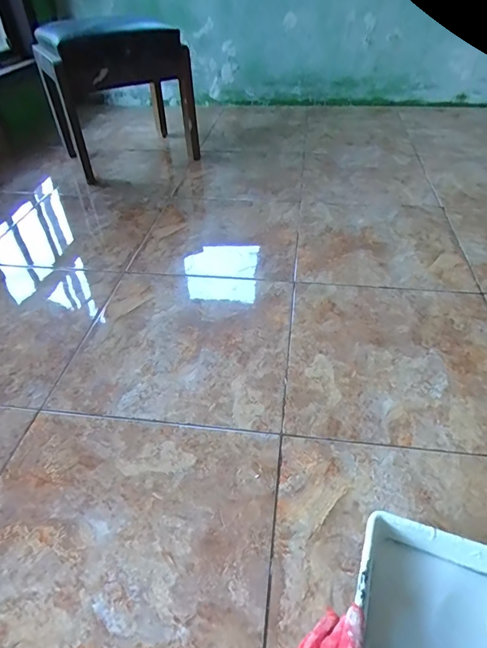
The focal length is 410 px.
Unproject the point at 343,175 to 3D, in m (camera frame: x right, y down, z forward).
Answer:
(0.329, -0.487, 1.353)

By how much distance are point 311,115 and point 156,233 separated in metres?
1.157

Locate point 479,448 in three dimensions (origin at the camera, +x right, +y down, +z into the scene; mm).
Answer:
(350, 184, 612)

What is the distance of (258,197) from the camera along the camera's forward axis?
128.2cm

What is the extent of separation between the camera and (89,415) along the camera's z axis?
0.680 meters

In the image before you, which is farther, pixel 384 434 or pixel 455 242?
pixel 455 242

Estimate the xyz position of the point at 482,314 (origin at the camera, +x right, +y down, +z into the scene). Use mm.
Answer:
(483, -19, 834)

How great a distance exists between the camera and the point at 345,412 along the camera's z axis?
26.22 inches

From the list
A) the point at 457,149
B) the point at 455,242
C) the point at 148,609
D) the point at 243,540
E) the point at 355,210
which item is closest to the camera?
the point at 148,609

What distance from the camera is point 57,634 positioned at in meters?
0.458

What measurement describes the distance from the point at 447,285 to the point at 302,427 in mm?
507

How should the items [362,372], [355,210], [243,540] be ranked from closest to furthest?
[243,540] → [362,372] → [355,210]

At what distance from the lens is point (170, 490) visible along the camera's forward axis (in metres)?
0.577

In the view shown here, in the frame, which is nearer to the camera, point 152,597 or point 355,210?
point 152,597

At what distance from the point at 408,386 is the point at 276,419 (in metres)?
0.236

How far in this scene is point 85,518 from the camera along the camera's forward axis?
55.4cm

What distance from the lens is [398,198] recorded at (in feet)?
4.002

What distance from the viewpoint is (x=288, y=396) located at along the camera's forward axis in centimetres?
69.1

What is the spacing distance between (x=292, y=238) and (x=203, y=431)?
61.7 cm

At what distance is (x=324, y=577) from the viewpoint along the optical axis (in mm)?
489

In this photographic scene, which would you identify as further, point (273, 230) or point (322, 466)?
point (273, 230)

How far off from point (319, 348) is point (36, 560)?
0.540m

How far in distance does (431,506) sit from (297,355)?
0.320 m
